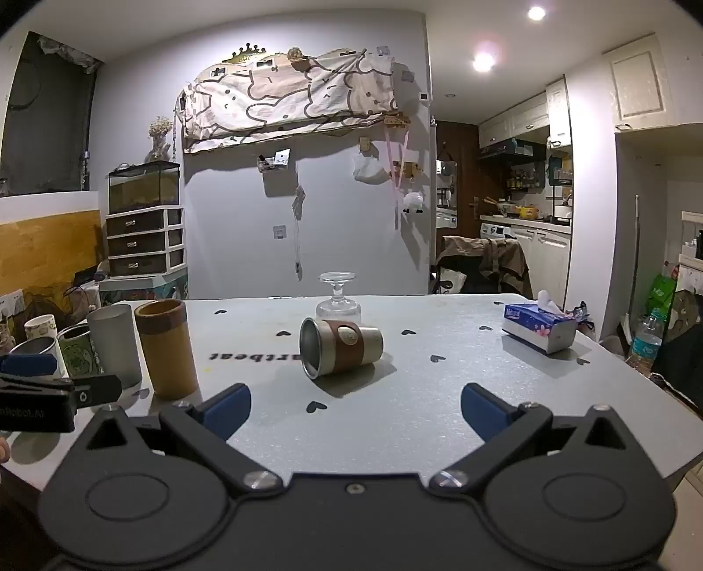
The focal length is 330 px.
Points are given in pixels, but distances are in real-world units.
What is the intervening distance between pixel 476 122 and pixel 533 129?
1.04 m

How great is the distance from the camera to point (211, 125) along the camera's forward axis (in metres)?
1.19

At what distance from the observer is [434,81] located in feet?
6.67

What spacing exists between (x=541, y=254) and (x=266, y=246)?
1.92m

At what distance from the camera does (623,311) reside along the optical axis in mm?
1462

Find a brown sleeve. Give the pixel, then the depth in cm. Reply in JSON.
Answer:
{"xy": [340, 347], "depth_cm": 43.0}

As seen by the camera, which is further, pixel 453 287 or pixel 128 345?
pixel 453 287

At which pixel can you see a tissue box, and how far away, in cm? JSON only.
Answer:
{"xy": [539, 327], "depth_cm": 49.3}

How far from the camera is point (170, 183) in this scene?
1205 millimetres

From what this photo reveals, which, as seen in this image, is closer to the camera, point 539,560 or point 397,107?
point 539,560

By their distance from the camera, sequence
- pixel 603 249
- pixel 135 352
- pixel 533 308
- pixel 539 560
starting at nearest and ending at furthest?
pixel 539 560 → pixel 135 352 → pixel 533 308 → pixel 603 249

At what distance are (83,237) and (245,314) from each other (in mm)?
1256

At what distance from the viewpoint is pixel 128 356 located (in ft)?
1.27

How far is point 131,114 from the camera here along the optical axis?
115.8 centimetres

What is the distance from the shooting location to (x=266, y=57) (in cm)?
113.1

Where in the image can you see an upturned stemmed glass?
(338, 299)

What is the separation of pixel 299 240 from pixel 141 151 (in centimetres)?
95.7

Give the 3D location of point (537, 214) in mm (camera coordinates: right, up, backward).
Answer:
(1696, 869, -2699)

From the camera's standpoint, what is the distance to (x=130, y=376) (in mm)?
395

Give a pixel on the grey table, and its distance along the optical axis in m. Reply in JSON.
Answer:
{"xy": [440, 395], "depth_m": 0.401}

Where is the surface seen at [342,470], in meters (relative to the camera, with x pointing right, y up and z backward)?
(-0.015, -0.154, -0.281)
